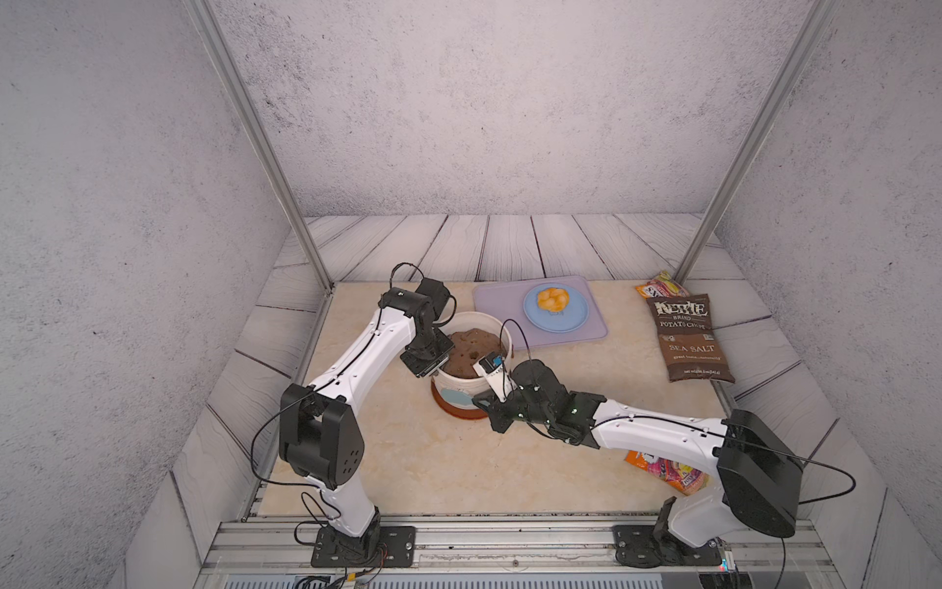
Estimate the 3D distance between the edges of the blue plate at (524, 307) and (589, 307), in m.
0.199
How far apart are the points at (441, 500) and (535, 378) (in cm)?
40.3
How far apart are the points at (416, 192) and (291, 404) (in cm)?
71.9
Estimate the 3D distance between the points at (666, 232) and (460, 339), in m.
0.713
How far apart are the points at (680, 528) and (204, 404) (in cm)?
89.6
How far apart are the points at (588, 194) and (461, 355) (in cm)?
56.5
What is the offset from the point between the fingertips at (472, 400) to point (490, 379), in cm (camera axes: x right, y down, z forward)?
3.6, -6.1, -8.2
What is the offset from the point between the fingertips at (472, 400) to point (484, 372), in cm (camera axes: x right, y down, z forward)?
2.6, -7.4, -8.2
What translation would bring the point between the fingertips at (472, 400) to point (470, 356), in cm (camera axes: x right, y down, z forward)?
-0.9, -8.1, 11.9
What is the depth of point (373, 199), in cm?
104.2
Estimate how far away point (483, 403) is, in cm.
78.2
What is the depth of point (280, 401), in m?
0.467
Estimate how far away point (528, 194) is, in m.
1.030
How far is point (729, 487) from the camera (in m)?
0.442
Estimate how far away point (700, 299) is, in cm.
111.8
